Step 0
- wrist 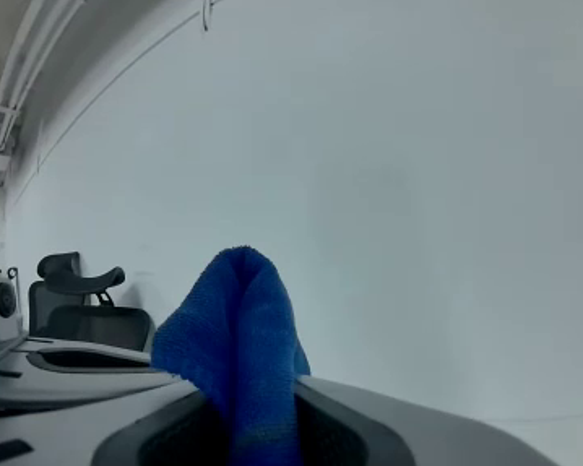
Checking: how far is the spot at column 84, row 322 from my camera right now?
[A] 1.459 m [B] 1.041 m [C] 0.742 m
[C] 0.742 m
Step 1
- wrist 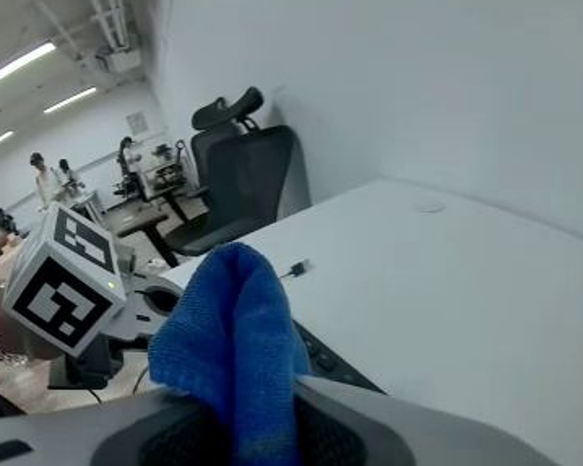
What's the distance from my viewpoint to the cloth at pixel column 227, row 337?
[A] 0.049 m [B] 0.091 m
[B] 0.091 m
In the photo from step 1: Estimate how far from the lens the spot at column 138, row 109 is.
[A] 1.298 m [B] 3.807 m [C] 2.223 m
[B] 3.807 m
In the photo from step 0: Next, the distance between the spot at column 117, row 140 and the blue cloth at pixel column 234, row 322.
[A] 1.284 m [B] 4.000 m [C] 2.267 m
[A] 1.284 m
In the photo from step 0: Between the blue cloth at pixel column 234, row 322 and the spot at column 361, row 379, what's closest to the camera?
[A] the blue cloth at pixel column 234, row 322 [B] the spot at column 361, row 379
[A] the blue cloth at pixel column 234, row 322
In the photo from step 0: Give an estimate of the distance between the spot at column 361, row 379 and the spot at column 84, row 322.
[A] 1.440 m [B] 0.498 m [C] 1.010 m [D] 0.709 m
[C] 1.010 m
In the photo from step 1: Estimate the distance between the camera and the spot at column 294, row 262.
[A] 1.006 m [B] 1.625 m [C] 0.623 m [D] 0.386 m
[D] 0.386 m
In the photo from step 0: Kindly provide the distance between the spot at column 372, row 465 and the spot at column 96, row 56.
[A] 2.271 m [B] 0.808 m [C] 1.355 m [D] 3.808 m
[A] 2.271 m
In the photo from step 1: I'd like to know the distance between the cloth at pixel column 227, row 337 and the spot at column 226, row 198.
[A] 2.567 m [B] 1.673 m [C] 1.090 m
[C] 1.090 m
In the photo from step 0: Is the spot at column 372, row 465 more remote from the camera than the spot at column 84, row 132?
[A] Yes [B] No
[B] No
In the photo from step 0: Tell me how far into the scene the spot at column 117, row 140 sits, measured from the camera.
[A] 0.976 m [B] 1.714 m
[A] 0.976 m
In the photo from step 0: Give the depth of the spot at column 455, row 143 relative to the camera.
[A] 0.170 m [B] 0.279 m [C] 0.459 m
[C] 0.459 m
